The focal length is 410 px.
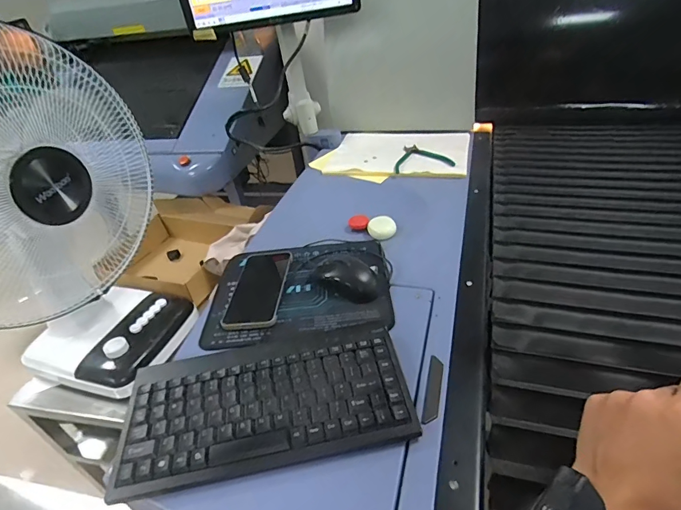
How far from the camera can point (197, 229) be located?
1.297 m

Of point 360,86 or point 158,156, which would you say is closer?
point 360,86

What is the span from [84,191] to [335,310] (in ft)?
1.640

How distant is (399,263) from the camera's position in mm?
620

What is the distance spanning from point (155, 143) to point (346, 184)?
0.993 metres

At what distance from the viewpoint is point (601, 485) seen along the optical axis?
286 millimetres

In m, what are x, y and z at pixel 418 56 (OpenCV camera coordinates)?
(0.191, -0.486, 0.993)

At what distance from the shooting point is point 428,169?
853 millimetres

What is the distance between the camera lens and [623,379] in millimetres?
431

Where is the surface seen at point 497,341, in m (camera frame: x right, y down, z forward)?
(0.194, 0.107, 0.502)

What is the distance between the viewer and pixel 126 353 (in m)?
0.836

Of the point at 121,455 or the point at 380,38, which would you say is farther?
the point at 380,38

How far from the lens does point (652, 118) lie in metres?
0.893

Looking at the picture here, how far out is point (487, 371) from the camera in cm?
45.5

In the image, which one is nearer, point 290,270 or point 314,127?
point 290,270

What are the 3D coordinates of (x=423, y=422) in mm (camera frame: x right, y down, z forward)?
(84, 169, 408)

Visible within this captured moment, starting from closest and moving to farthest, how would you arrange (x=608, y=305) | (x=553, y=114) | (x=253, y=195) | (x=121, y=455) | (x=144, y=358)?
(x=121, y=455) < (x=608, y=305) < (x=144, y=358) < (x=553, y=114) < (x=253, y=195)

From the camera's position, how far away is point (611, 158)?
837 mm

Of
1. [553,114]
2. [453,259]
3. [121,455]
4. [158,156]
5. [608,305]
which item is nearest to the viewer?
[121,455]

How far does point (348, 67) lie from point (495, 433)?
0.969 meters

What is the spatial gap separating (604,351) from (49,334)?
106.0cm

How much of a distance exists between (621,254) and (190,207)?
1.223 meters

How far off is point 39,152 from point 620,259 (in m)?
0.908
